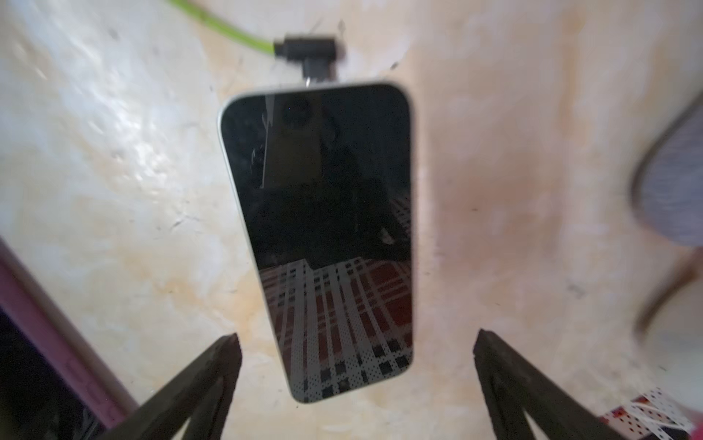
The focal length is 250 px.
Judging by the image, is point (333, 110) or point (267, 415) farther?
point (267, 415)

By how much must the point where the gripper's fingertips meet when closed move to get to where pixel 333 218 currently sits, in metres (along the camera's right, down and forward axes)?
(-0.010, -0.050, 0.019)

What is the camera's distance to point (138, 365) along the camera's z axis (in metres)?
0.120

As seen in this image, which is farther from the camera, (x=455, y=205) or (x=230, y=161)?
(x=455, y=205)

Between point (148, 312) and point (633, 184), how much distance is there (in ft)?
0.891

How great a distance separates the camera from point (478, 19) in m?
0.099

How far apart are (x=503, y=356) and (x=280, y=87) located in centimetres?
11.6

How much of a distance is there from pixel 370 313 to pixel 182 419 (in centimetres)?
9.1

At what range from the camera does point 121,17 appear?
3.00 inches

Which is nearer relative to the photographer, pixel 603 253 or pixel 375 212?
pixel 375 212

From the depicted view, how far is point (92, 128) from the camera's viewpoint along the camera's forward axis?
0.276 feet

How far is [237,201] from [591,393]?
0.353 m

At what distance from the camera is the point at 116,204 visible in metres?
0.094

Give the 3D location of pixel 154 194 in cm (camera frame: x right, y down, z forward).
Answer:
(-7.8, -0.8, 9.5)

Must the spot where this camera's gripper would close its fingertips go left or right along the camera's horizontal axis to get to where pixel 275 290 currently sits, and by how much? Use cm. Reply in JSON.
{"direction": "left", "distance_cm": 3.9}

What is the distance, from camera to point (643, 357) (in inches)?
9.27

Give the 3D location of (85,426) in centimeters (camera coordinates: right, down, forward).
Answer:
(-13.1, 9.5, 11.9)

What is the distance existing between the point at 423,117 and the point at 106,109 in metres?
0.117

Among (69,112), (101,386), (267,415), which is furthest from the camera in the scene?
(267,415)

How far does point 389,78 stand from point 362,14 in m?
0.023

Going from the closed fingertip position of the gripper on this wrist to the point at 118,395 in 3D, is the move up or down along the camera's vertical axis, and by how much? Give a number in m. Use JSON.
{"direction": "down", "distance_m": 0.031}

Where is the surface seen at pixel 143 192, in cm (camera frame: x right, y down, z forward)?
(-8.1, -0.8, 9.4)

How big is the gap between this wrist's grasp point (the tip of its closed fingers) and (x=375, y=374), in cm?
7.5

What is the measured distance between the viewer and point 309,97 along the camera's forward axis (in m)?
0.094

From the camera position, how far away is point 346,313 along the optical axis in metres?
0.134

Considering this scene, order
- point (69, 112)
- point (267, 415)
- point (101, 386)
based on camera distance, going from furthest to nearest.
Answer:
point (267, 415)
point (101, 386)
point (69, 112)

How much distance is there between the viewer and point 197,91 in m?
0.087
